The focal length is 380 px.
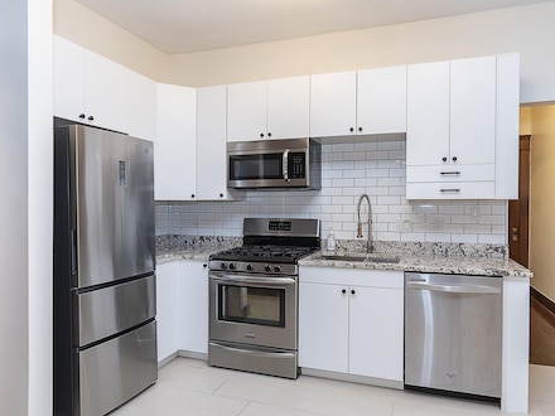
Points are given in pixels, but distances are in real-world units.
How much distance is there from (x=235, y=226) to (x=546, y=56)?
3.14 m

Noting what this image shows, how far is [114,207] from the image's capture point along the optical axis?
8.33 ft

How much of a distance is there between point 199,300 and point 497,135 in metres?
2.70

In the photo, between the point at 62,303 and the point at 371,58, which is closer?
the point at 62,303

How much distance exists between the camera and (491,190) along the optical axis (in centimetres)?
262

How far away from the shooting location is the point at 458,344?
98.0 inches

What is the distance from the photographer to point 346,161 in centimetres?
341

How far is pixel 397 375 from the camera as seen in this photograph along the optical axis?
8.77 feet

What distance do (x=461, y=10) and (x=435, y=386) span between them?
294 cm

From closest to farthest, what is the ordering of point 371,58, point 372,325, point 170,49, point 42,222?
point 42,222, point 372,325, point 371,58, point 170,49

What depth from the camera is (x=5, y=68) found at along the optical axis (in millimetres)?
2187

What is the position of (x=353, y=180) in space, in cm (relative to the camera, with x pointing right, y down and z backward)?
(71, -25, -339)

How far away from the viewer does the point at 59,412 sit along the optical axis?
2.44m

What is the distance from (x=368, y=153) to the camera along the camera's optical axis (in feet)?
10.9

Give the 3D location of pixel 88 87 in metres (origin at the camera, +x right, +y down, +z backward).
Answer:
(-1.32, -0.86, -2.77)

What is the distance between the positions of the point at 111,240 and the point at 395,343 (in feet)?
6.74

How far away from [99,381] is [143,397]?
422 millimetres

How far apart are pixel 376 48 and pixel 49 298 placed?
3.10 m

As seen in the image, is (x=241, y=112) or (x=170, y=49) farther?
(x=170, y=49)

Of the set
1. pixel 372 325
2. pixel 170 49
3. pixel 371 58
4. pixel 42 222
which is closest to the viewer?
pixel 42 222

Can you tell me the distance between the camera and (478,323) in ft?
7.98

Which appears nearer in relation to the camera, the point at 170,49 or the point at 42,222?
the point at 42,222

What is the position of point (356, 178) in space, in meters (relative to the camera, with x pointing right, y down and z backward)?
(0.73, -0.27, -3.38)
